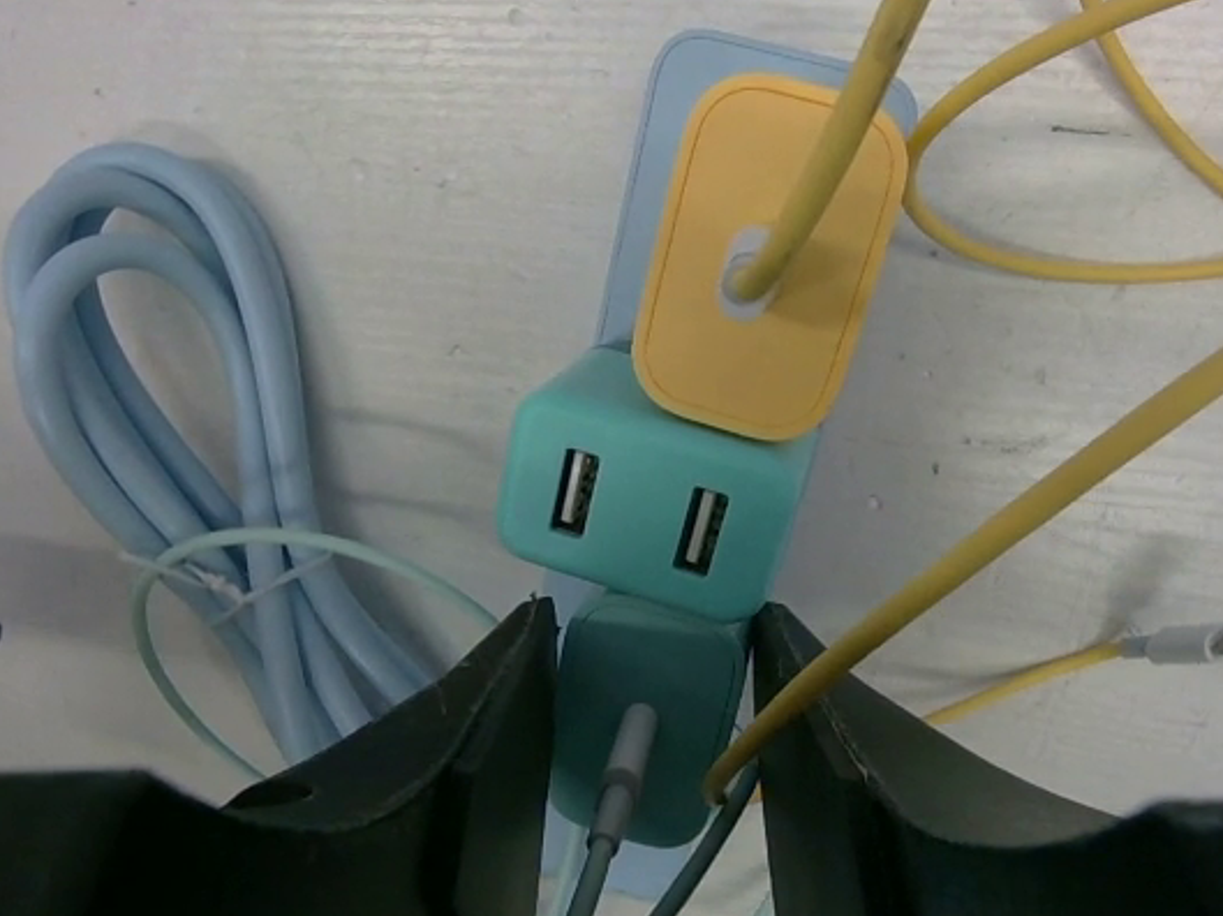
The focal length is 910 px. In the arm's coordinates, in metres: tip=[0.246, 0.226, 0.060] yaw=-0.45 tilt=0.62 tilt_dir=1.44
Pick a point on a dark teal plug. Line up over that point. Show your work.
Dark teal plug: at (650, 669)
Going straight down, the gripper lands at: (655, 625)
Offset right in the picture ~ 0.004 m
Offset up in the picture ~ 0.001 m
Picture right, in the arm's axes = (cos(yaw), sin(yaw)) = (cos(-0.45), sin(-0.45)) = (0.900, -0.435)
Picture up, in the arm's axes = (-sin(yaw), cos(yaw)) = (0.435, 0.900)
Move = offset right * picture right + offset up * picture up = 0.004 * (0.900, -0.435) + 0.001 * (0.435, 0.900) = (0.004, -0.001) m
New position = tip + move = (0.246, 0.226) + (0.004, -0.001) = (0.250, 0.225) m
Distance to move = sqrt(0.004**2 + (-0.001)**2) = 0.004 m
Lined up already (within 0.02 m)? 0.004 < 0.02, so yes
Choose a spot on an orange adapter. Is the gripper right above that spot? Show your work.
Orange adapter: at (750, 371)
Going straight down, the gripper lands at: (655, 625)
Offset right in the picture ~ 0.017 m
Offset up in the picture ~ 0.045 m
Picture right, in the arm's axes = (cos(yaw), sin(yaw)) = (cos(-0.45), sin(-0.45)) = (0.900, -0.435)
Picture up, in the arm's axes = (-sin(yaw), cos(yaw)) = (0.435, 0.900)
Move = offset right * picture right + offset up * picture up = 0.017 * (0.900, -0.435) + 0.045 * (0.435, 0.900) = (0.035, 0.033) m
New position = tip + move = (0.246, 0.226) + (0.035, 0.033) = (0.281, 0.259) m
Distance to move = sqrt(0.035**2 + 0.033**2) = 0.048 m
Lined up (within 0.02 m)? 0.048 >= 0.02, so no
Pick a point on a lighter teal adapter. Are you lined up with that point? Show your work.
Lighter teal adapter: at (650, 503)
Going straight down, the gripper lands at: (655, 625)
Offset right in the picture ~ 0.005 m
Offset up in the picture ~ 0.027 m
Picture right, in the arm's axes = (cos(yaw), sin(yaw)) = (cos(-0.45), sin(-0.45)) = (0.900, -0.435)
Picture up, in the arm's axes = (-sin(yaw), cos(yaw)) = (0.435, 0.900)
Move = offset right * picture right + offset up * picture up = 0.005 * (0.900, -0.435) + 0.027 * (0.435, 0.900) = (0.016, 0.022) m
New position = tip + move = (0.246, 0.226) + (0.016, 0.022) = (0.262, 0.248) m
Distance to move = sqrt(0.016**2 + 0.022**2) = 0.027 m
Lined up (within 0.02 m)? 0.027 >= 0.02, so no
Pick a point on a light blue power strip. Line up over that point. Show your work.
Light blue power strip: at (669, 72)
Going straight down, the gripper lands at: (655, 625)
Offset right in the picture ~ -0.004 m
Offset up in the picture ~ 0.088 m
Picture right, in the arm's axes = (cos(yaw), sin(yaw)) = (cos(-0.45), sin(-0.45)) = (0.900, -0.435)
Picture up, in the arm's axes = (-sin(yaw), cos(yaw)) = (0.435, 0.900)
Move = offset right * picture right + offset up * picture up = -0.004 * (0.900, -0.435) + 0.088 * (0.435, 0.900) = (0.035, 0.081) m
New position = tip + move = (0.246, 0.226) + (0.035, 0.081) = (0.281, 0.307) m
Distance to move = sqrt(0.035**2 + 0.081**2) = 0.088 m
Lined up already (within 0.02 m)? 0.088 >= 0.02, so no
